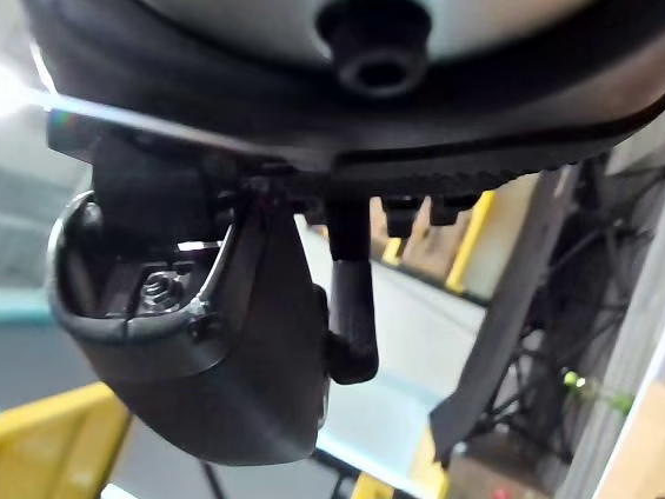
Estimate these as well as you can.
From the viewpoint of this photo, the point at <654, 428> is 30 cm away.
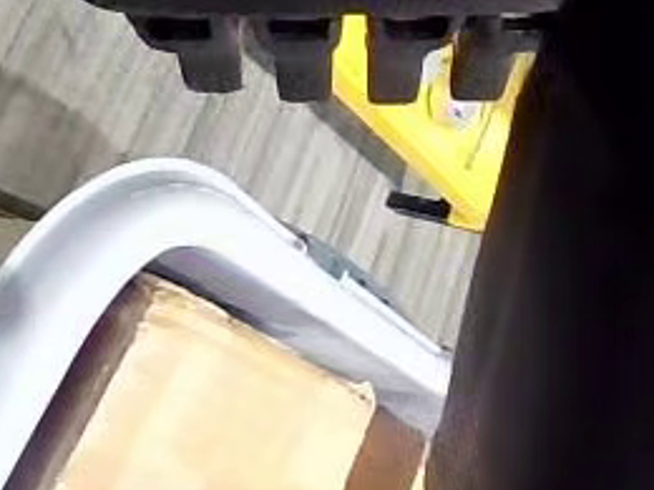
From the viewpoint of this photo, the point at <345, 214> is 131 cm away.
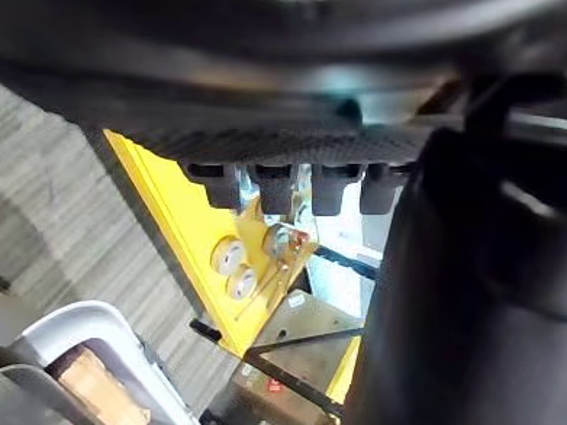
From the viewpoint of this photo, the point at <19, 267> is 90 cm away.
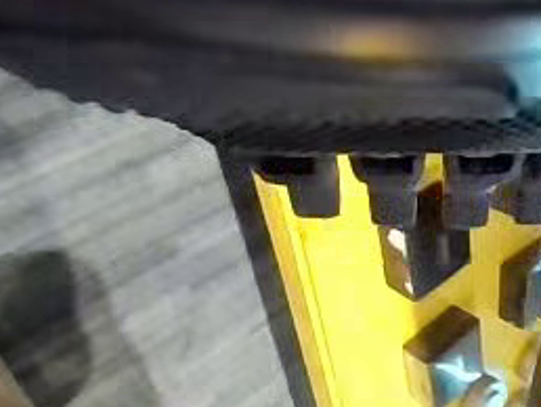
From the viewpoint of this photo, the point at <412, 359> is 86 cm away.
